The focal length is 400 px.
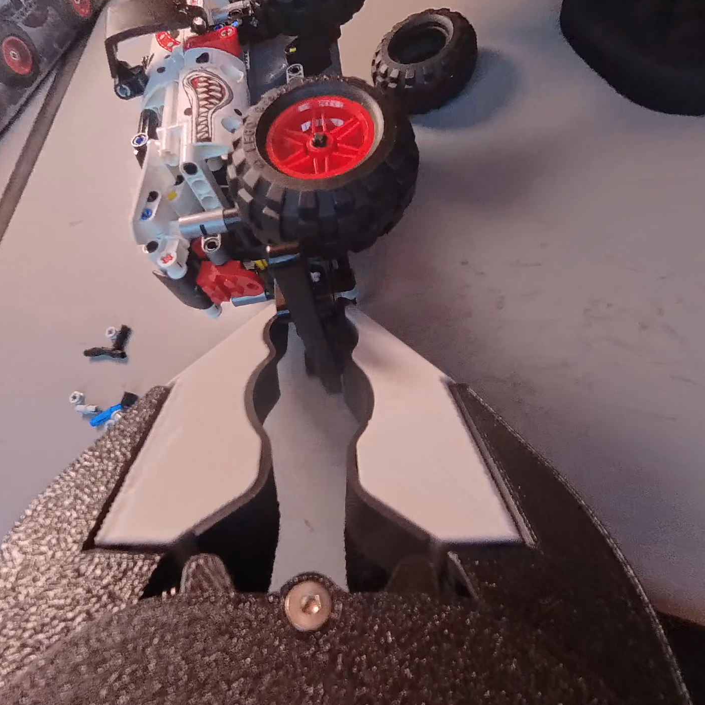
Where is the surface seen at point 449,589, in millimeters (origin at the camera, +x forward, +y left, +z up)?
(65, -15, -37)

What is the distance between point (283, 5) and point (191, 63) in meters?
0.043

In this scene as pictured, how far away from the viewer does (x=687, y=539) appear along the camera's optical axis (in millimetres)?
143

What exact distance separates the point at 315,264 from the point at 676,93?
0.184 m

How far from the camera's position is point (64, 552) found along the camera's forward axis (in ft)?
0.191

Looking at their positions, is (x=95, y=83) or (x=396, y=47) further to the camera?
(x=95, y=83)

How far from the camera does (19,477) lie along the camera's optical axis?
0.762 ft

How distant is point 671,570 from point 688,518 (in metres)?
0.018

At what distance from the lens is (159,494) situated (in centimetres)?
6.8

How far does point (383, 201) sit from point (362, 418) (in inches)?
2.24

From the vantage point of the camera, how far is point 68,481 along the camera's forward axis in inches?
2.73

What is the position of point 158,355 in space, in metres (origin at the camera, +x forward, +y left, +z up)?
(0.232, 0.118, -0.002)

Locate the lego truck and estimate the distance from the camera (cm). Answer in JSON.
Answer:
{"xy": [198, 118], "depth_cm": 14.1}

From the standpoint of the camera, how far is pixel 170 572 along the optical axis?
0.059 metres

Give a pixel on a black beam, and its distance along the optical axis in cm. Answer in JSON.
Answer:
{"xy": [305, 311], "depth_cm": 11.6}

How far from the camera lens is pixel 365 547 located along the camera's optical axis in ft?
0.258

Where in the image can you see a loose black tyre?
(423, 58)

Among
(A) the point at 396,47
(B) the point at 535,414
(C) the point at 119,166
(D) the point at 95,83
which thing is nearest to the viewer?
(B) the point at 535,414

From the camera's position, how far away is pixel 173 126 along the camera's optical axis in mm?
140

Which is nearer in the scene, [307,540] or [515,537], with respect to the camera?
[515,537]

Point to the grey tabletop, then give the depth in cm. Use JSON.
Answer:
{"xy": [569, 311], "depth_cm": 17.7}
